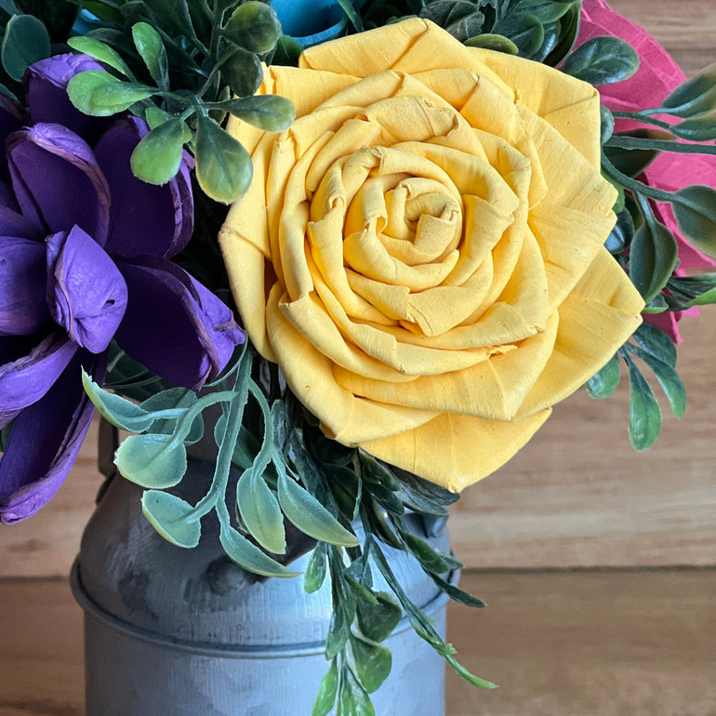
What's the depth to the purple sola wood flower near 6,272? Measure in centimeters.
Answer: roughly 30.8 cm
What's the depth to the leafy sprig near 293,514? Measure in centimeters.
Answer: roughly 32.1 cm
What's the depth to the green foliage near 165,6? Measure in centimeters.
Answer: roughly 32.3 cm
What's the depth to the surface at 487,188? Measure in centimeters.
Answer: roughly 31.9 cm
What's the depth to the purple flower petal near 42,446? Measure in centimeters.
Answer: roughly 32.5 cm
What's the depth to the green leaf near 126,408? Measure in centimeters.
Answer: roughly 31.2 cm
